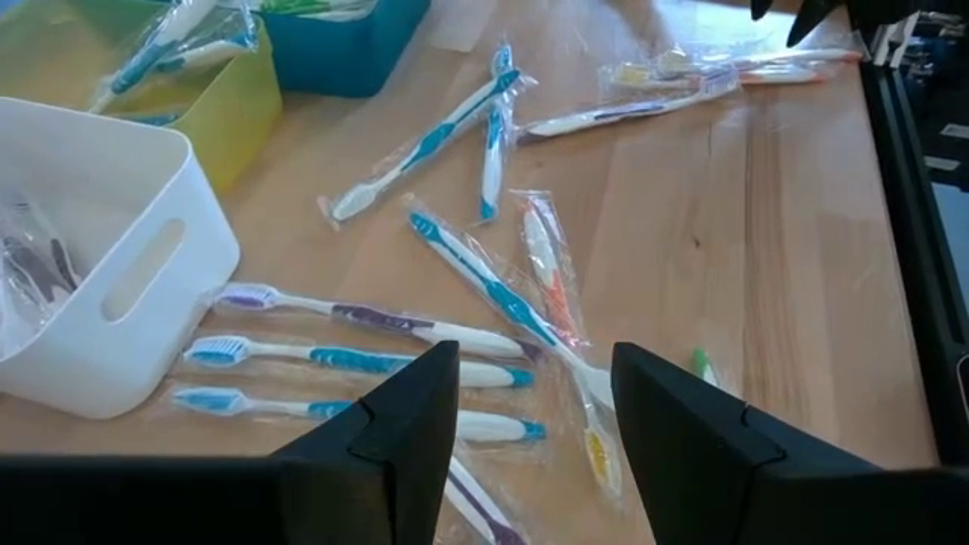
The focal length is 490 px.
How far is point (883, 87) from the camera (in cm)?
40.1
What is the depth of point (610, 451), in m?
0.234
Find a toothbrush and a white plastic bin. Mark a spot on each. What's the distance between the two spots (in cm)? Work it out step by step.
Toothbrush: at (244, 295), depth ~ 27.8 cm
White plastic bin: at (109, 171), depth ~ 29.1 cm
Offset in the image plane ~ 11.5 cm
Depth offset = 29.1 - 27.8 = 1.3 cm
Distance = sqrt(offset in the image plane**2 + depth offset**2) = sqrt(11.5**2 + 1.3**2) = 11.6 cm
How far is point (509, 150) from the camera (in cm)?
35.8
